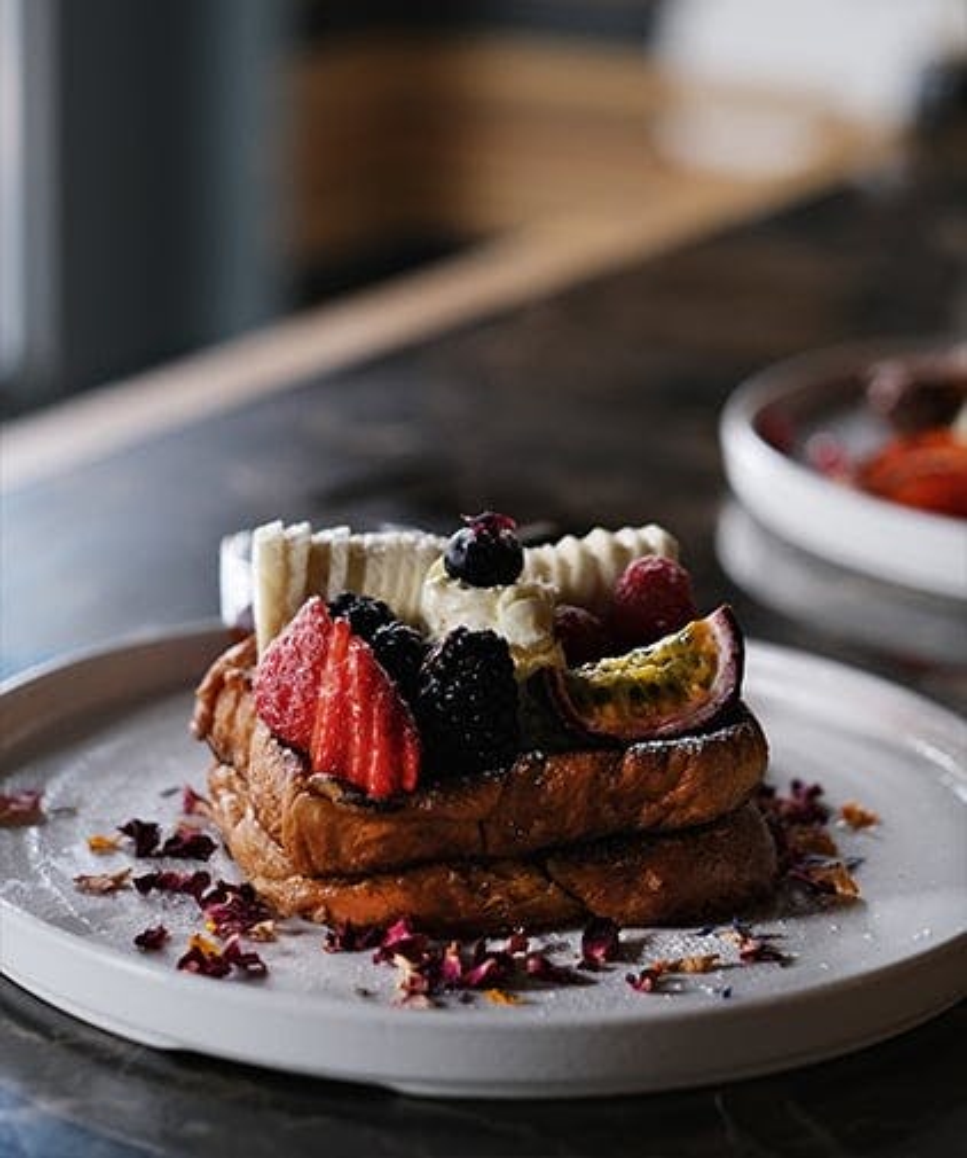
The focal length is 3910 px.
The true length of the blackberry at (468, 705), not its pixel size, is 0.03 metres.
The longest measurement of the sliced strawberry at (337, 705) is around 0.04 metres.
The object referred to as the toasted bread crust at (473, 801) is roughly 0.11 metres long.
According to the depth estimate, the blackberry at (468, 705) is 0.80 metres from the camera.
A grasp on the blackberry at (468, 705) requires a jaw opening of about 0.02 metres.
